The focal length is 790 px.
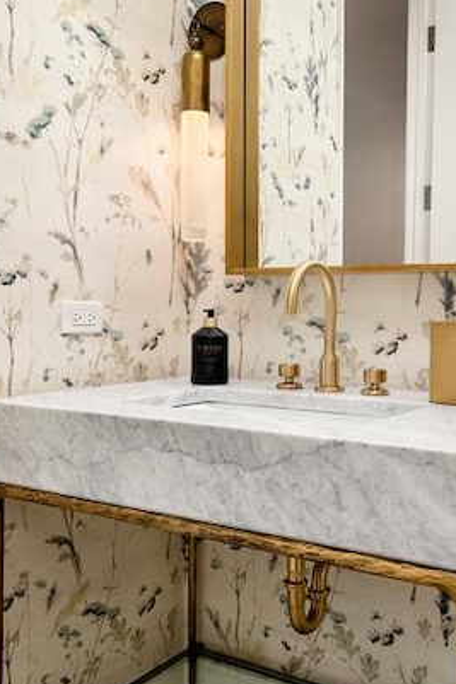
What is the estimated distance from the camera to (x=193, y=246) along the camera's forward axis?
193cm

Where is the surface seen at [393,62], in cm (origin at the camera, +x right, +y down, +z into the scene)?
(33, -56, 154)

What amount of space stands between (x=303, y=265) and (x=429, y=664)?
0.84 m

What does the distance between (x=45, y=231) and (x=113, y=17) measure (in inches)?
19.8

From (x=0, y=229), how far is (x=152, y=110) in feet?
1.69

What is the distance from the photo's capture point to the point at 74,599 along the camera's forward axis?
5.55ft

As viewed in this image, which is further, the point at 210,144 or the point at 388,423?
the point at 210,144

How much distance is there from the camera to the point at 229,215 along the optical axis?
5.89ft

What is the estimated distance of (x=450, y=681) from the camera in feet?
5.08

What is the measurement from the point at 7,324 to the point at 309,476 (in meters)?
0.72

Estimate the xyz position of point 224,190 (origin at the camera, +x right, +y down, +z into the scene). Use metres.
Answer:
(0.00, -0.35, 1.82)

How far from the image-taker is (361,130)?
160 cm

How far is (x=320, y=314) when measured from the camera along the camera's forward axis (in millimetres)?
1690

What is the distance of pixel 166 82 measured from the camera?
185 cm

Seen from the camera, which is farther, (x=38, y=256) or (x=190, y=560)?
(x=190, y=560)

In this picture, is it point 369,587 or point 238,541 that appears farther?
point 369,587

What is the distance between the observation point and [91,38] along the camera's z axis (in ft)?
5.43

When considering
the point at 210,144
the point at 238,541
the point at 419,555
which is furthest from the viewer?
the point at 210,144

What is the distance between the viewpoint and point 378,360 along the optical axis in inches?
63.2

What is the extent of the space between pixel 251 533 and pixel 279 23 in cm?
115

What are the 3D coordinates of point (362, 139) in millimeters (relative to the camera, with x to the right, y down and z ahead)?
(280, -418, 1597)

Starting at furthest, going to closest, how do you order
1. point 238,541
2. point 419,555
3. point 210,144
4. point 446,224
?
point 210,144 → point 446,224 → point 238,541 → point 419,555

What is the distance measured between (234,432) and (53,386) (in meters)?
0.59
